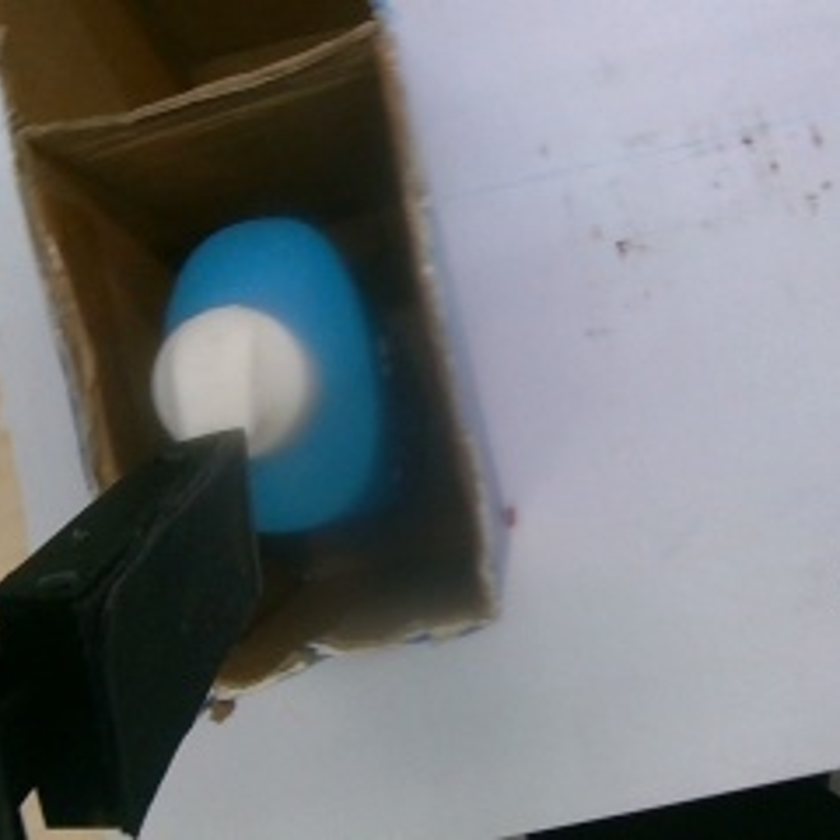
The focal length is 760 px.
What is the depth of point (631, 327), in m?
0.35
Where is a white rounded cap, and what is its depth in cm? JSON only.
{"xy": [232, 376], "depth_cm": 15.4}
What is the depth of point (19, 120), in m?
0.19
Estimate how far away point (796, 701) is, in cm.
35.0
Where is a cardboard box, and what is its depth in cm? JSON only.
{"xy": [211, 113], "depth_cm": 20.5}
